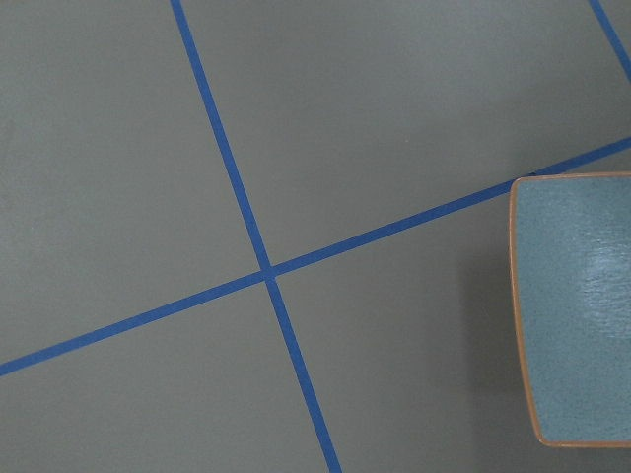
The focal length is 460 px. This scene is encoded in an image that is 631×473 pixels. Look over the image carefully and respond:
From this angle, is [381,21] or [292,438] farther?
[381,21]

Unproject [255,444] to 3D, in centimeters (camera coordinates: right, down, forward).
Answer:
(-5.2, 18.1, 40.1)

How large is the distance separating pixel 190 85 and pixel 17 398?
33.5 cm

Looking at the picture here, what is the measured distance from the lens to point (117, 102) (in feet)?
1.499

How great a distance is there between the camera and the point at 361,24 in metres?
0.466

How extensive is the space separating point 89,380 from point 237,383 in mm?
134

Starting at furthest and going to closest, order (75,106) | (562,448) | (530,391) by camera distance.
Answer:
(75,106), (562,448), (530,391)

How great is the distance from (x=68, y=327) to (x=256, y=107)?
0.896ft

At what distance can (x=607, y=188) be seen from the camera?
369 millimetres

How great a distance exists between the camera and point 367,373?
0.409 meters

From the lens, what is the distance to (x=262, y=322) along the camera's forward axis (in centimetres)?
41.9

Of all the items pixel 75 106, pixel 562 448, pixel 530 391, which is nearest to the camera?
pixel 530 391

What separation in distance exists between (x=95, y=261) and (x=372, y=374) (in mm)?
278

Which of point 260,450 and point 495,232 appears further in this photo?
point 495,232

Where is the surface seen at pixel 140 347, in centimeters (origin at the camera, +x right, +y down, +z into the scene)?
(-15.9, 9.9, 41.7)

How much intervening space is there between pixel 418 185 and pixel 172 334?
268mm

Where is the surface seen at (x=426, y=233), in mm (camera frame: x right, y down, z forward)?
(104, -5, 429)

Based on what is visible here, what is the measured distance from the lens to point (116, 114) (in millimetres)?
455

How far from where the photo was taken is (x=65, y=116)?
45.6 cm

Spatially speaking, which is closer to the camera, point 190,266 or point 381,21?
point 190,266

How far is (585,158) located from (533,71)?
100 mm

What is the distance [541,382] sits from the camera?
1.158ft

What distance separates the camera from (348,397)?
0.406 meters
